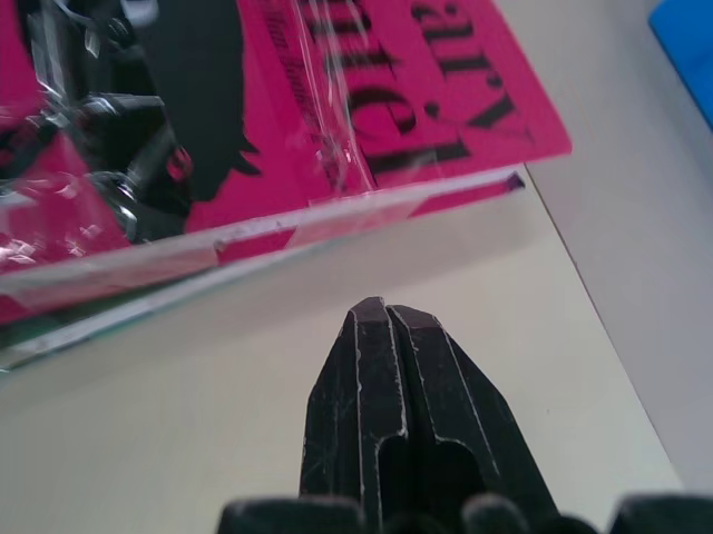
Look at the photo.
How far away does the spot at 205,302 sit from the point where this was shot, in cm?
15.1

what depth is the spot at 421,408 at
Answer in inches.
2.5

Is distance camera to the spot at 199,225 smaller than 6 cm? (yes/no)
No.

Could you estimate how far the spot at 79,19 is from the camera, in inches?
4.2

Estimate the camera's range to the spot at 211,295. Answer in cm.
15.3

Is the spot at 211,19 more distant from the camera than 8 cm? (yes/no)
Yes.

